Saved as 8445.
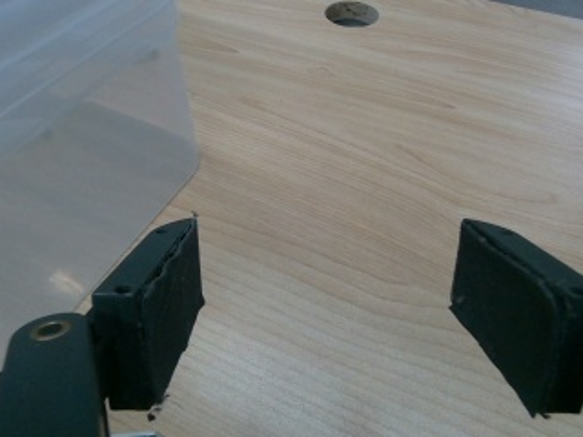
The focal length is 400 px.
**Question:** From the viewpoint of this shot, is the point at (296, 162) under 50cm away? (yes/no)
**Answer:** yes

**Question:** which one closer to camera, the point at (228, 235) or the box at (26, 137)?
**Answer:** the box at (26, 137)

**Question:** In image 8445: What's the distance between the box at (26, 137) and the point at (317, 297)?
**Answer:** around 13.6cm

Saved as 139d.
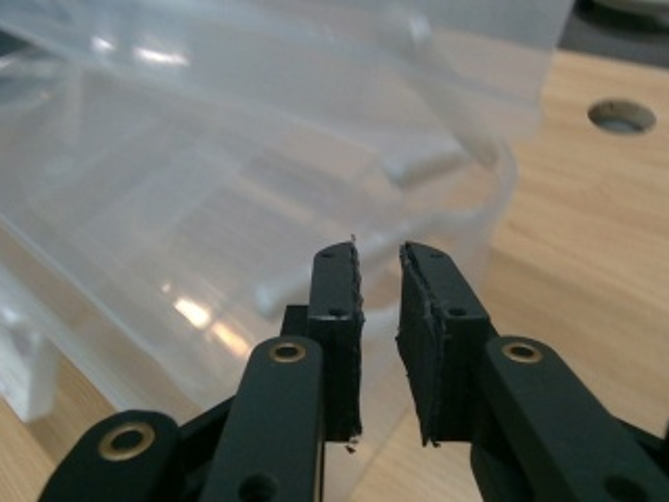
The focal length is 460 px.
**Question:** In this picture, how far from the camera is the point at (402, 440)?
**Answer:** around 22.6cm

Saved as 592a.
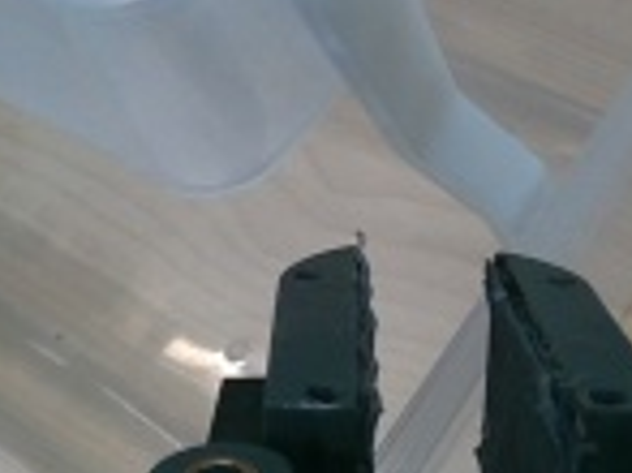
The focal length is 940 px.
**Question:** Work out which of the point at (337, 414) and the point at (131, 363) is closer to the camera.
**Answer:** the point at (337, 414)

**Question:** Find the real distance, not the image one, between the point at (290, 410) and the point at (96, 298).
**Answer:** around 18.0cm

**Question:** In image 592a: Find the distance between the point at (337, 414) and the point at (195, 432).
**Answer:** around 15.1cm

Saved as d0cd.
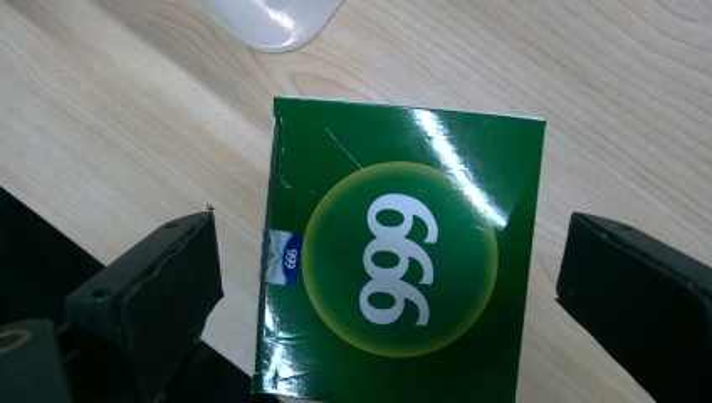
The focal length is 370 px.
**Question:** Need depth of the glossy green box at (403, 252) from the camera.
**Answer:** around 10.0cm

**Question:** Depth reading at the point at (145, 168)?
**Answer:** around 18.2cm

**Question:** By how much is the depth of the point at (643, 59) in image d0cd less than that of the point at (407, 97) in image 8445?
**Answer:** 11.9cm

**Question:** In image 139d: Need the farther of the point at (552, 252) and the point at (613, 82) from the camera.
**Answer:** the point at (613, 82)

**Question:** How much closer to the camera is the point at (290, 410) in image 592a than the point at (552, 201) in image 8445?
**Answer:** 15.3cm

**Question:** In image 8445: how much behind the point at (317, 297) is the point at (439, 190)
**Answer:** around 4.2cm

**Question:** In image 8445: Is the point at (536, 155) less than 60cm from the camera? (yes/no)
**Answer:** yes

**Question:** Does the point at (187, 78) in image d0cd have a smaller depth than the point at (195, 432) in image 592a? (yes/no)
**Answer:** yes

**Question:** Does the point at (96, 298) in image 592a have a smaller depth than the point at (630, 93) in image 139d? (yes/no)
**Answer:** yes

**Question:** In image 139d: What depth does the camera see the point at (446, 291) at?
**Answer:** around 8.4cm

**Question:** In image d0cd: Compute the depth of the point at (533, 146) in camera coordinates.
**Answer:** around 9.7cm

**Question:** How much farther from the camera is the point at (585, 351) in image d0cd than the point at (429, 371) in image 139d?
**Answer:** 9.4cm

